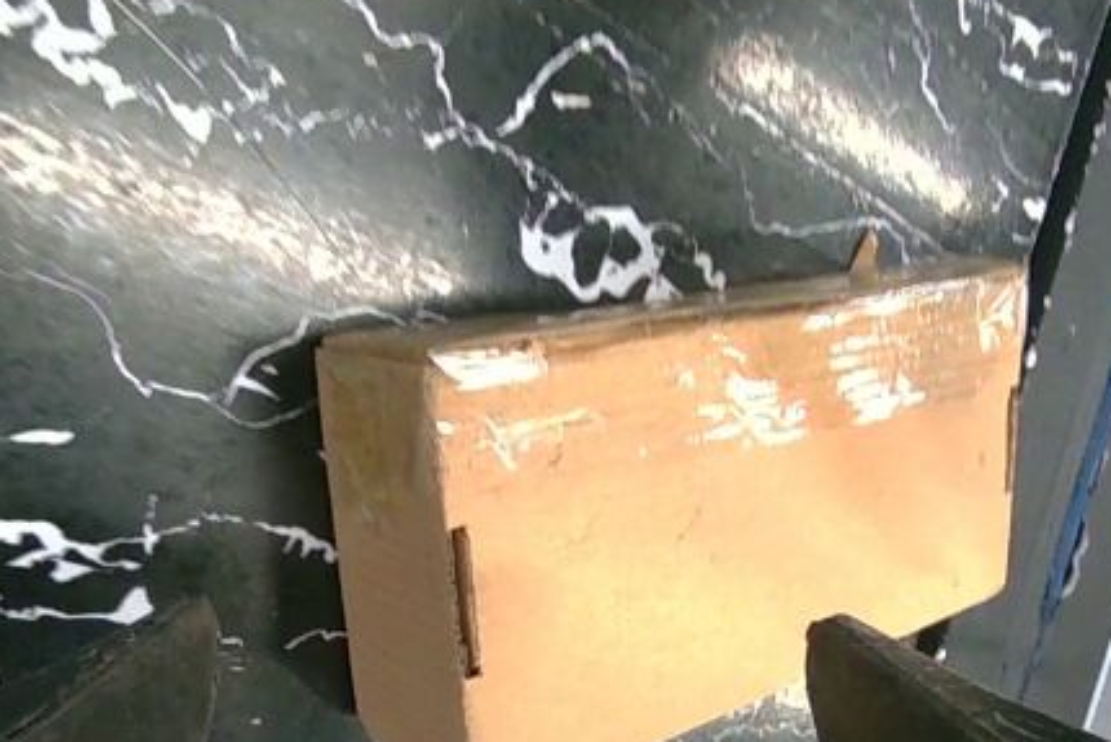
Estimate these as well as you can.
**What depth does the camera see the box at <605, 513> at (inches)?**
~8.0 inches

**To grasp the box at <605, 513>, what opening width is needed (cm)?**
~9.3 centimetres

